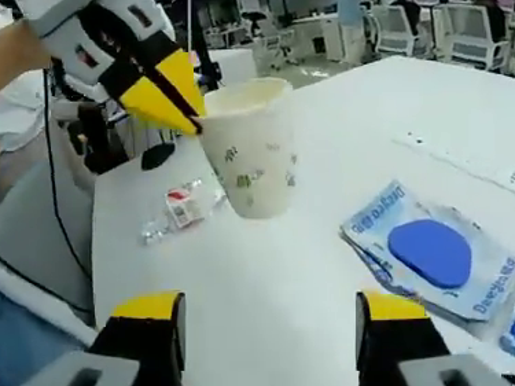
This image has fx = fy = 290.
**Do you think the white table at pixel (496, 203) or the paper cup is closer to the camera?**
paper cup

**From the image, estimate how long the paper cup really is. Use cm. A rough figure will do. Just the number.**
9

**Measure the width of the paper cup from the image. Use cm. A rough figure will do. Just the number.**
5

